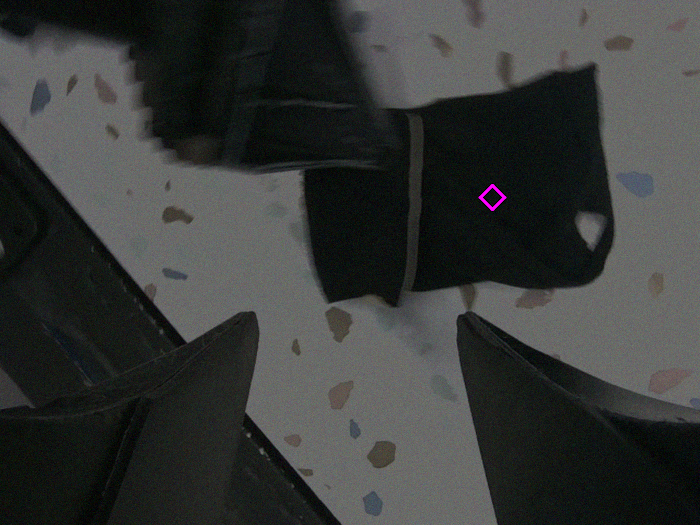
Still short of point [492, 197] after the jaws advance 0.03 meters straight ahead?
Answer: yes
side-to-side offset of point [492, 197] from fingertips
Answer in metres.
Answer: Roughly 0.061 meters right for point [492, 197].
